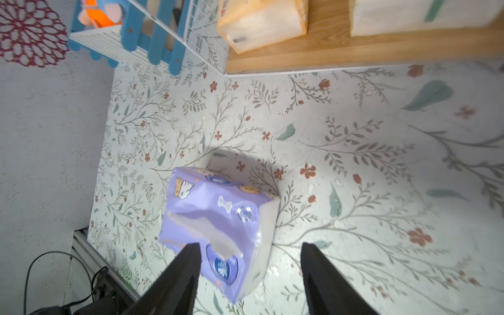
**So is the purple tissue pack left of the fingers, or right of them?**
Left

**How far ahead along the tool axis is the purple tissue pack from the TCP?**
8.3 centimeters

